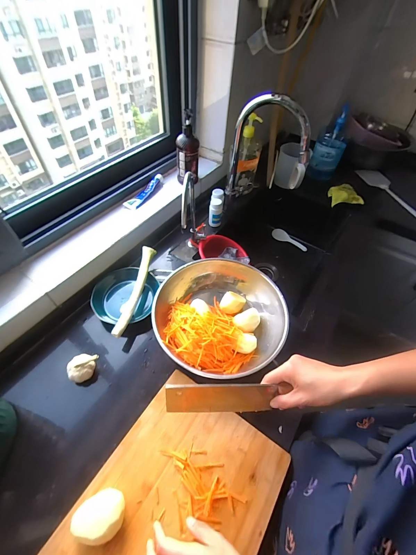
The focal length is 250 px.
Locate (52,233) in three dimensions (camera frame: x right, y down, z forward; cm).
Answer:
(-41.3, -11.7, 66.6)

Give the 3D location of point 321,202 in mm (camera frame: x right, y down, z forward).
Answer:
(494, -326, 1092)

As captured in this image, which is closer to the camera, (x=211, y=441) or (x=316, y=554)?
(x=316, y=554)

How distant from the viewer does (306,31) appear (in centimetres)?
80.1

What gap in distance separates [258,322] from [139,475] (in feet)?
1.23

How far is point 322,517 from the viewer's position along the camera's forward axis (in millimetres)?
311

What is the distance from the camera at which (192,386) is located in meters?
0.39

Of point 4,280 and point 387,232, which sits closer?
point 4,280

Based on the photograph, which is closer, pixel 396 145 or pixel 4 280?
pixel 4 280

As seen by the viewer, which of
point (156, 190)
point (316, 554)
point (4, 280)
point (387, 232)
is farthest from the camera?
point (387, 232)

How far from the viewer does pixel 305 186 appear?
3.411 ft

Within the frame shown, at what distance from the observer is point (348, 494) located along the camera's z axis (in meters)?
0.30

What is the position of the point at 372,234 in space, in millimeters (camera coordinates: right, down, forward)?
(676, -175, 1031)

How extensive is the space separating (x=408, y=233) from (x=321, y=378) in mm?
979

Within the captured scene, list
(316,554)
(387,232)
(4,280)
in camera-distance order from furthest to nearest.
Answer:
(387,232) → (4,280) → (316,554)

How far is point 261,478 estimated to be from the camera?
16.99 inches

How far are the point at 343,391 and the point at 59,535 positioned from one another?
479 millimetres

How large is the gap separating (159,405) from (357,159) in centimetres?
123.5

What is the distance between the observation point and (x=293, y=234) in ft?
3.83

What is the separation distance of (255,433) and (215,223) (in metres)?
0.61

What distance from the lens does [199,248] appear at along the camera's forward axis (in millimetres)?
774

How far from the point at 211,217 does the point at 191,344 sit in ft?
1.49

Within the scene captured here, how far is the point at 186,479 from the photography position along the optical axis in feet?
1.39
